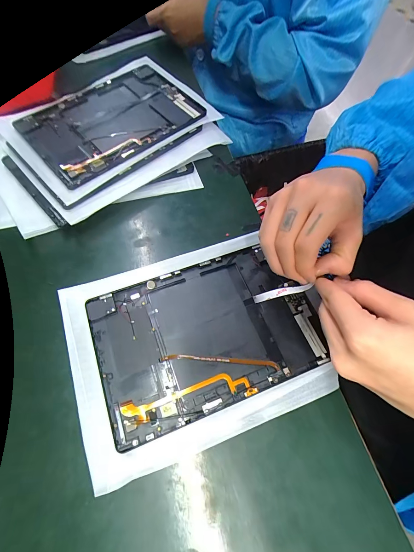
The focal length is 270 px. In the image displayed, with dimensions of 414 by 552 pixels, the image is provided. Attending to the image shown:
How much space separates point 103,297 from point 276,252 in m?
0.193

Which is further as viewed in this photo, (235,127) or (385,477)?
(235,127)

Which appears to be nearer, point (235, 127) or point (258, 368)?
point (258, 368)

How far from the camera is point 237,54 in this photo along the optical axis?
51.3 centimetres

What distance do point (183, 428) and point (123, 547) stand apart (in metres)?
0.098

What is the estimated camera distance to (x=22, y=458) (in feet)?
0.797

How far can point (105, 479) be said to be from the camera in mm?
231

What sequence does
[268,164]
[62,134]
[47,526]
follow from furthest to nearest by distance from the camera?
[268,164], [62,134], [47,526]

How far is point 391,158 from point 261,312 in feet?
0.684

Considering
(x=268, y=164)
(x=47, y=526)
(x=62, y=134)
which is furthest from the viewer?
(x=268, y=164)

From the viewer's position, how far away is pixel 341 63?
1.505 feet

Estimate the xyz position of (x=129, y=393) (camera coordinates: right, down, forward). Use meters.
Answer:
(-0.076, 0.115, 0.266)

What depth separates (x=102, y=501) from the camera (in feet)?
0.769

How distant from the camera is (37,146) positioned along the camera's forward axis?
14.55 inches

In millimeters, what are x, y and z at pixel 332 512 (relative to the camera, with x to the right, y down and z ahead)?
(109, 205, 235)

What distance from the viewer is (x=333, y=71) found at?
469 millimetres

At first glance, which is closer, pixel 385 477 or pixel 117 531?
pixel 117 531

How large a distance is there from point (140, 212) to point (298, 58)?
1.347ft

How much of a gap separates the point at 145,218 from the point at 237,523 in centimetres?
33.0

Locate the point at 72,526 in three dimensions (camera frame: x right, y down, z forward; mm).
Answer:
(-112, 209, 227)

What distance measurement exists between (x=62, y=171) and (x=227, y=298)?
266 mm

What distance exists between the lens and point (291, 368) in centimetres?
28.1

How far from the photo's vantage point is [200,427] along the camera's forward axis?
0.834 ft
